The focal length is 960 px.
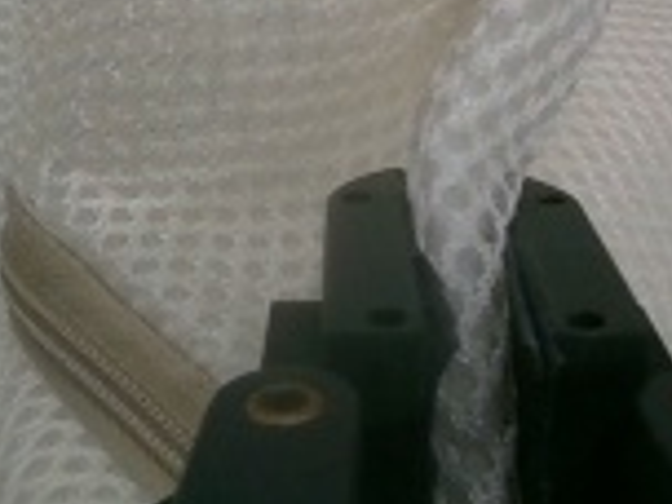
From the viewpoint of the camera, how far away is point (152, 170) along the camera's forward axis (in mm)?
124

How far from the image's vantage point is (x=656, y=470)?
0.068m

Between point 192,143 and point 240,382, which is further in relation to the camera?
point 192,143

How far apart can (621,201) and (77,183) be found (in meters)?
0.086

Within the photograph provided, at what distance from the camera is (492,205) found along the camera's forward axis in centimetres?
9.5

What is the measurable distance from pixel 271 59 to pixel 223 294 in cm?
3.2

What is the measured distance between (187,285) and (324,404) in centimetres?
4.8

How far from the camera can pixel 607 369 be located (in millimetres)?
75

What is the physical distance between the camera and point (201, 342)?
113 mm

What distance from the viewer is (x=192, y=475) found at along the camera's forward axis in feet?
0.214

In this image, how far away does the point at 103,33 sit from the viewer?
0.432 ft

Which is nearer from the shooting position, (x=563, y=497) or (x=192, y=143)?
(x=563, y=497)

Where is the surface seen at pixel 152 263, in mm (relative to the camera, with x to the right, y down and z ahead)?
(-22, 1, 117)

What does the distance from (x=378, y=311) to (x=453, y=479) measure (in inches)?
0.69

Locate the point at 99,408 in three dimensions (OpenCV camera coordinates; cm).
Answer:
(-2.8, 1.8, 11.5)

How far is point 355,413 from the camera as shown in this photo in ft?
0.234

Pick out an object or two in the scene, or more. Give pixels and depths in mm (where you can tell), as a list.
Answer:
- folded mesh (479, 108)
- zipper tape (90, 338): 116 mm
